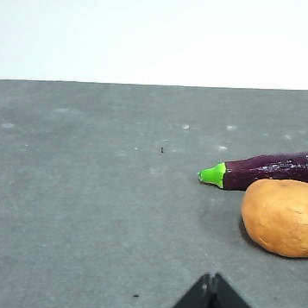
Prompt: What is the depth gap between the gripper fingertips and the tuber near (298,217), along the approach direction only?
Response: 16.1cm.

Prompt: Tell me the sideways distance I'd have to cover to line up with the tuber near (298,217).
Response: 6.6cm right.

